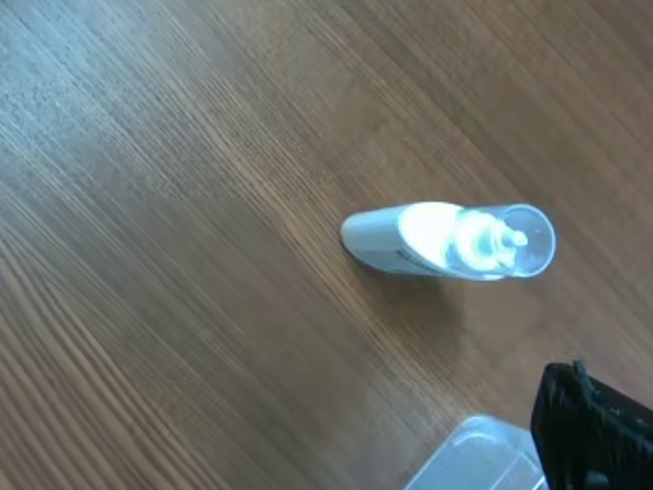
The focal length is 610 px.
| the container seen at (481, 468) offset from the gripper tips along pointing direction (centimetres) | 18.5 |
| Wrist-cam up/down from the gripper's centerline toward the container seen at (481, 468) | down |
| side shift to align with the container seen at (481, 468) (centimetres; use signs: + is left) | -14.5 |
